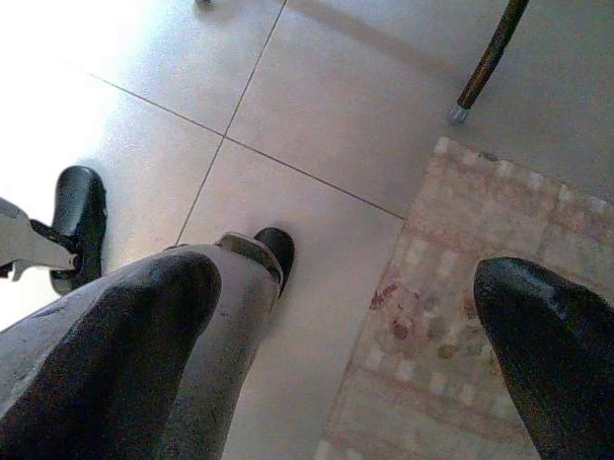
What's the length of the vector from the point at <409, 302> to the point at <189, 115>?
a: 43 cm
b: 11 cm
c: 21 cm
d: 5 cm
a: 43 cm
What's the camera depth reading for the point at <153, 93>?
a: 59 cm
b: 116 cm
a: 59 cm
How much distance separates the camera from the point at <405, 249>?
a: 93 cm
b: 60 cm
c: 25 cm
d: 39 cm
b: 60 cm
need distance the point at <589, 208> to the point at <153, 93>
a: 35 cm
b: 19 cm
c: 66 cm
c: 66 cm
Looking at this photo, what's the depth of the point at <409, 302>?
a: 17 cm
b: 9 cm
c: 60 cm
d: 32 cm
c: 60 cm
